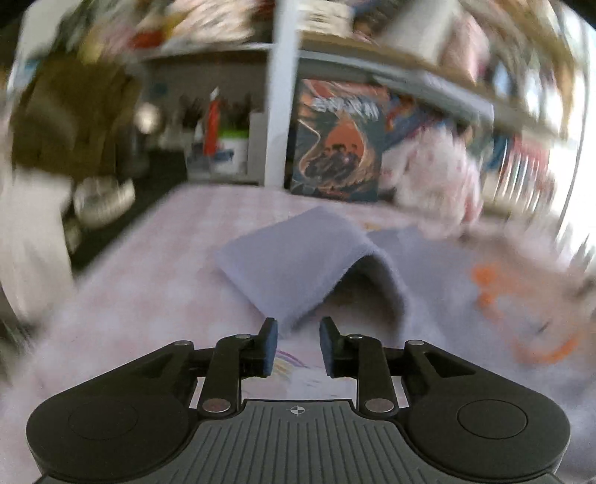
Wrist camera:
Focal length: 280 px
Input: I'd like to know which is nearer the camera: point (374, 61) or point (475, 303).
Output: point (475, 303)
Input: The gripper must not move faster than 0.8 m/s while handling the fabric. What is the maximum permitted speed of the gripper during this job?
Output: 0.8 m/s
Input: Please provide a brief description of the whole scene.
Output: A black two-jaw gripper faces a table covered with a pale checkered cloth, on which a greyish-purple piece of fabric lies partly raised in a fold. Behind it stand a dark book-like item with an orange illustration and a pale plush-looking object. Cluttered shelves fill the background, and an orange shape is visible on the right.
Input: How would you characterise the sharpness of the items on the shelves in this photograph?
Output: Soft and blurry
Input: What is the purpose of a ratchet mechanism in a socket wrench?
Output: It allows the wrench to turn a fastener in one direction while the handle swings back freely in the other.
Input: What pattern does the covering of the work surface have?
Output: A pale checkered pattern
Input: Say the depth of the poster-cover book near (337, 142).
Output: about 491mm
